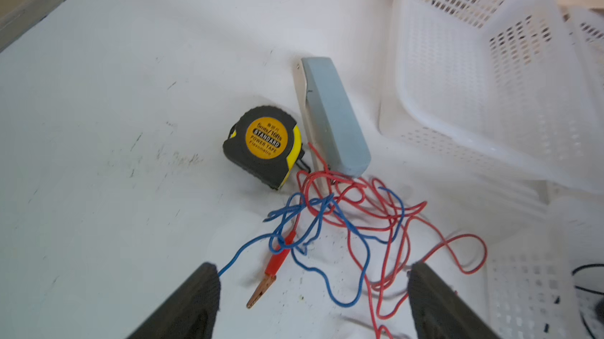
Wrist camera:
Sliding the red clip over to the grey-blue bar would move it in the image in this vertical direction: up.
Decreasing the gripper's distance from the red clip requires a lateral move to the left.
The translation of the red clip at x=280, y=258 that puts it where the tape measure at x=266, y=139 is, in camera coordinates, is 1.6 centimetres left, 10.3 centimetres up and 1.2 centimetres forward.
